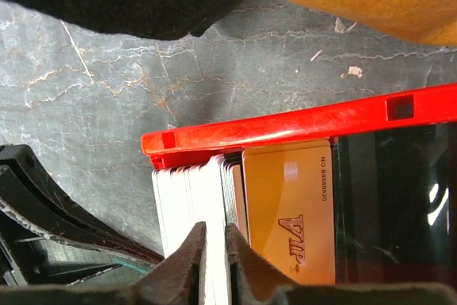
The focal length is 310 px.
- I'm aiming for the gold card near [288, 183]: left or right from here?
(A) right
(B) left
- A
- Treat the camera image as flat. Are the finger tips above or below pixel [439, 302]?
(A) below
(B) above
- B
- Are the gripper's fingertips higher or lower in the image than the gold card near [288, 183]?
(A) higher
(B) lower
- B
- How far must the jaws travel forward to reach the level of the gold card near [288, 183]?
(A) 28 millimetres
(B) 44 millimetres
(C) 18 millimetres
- C
